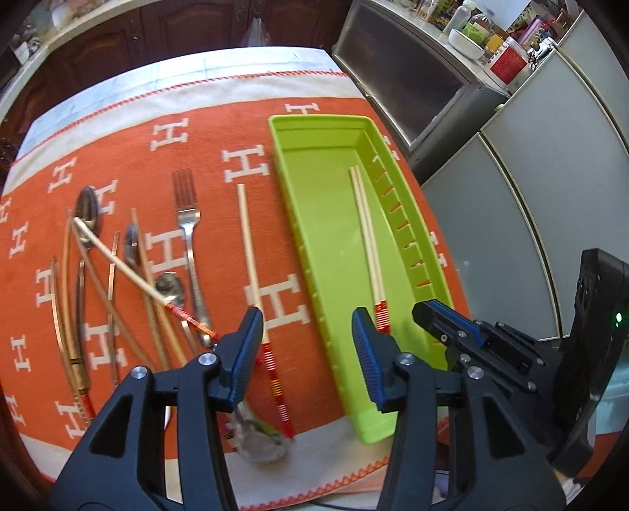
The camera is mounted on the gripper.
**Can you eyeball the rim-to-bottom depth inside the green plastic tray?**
4.5 centimeters

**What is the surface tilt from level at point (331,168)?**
1 degree

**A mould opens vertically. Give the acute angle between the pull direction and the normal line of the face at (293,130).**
78 degrees

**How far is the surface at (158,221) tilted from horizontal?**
0 degrees

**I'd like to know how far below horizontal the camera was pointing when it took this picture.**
67 degrees

